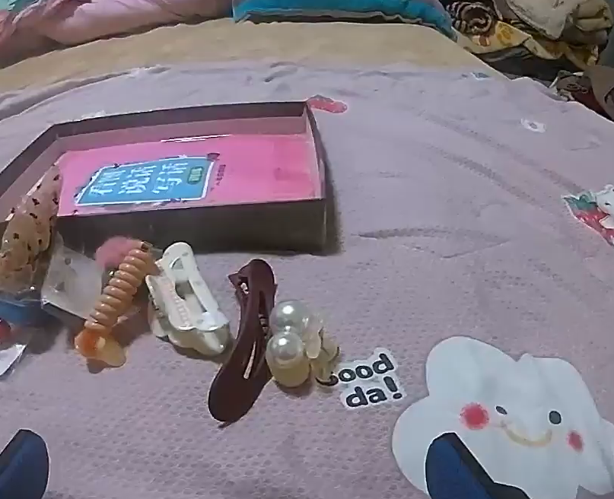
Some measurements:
What's the distance from my viewpoint to the surface at <506, 170>, in meters?
approximately 0.445 m
In terms of distance from the camera, does the surface at <277, 411> exceed the surface at <298, 201>? Yes or no?
no
Which is the closer of the two, the surface at <373, 368> or the surface at <135, 443>?
the surface at <135, 443>
Along the viewing direction, how far away is the surface at <362, 387>, in meters?
approximately 0.245 m
Work out how far the surface at <160, 166> is from the camera's viewpoint. (Unit: meters)
approximately 0.446 m
The surface at <277, 411> and the surface at <298, 201>: distance, in meters?
approximately 0.147 m
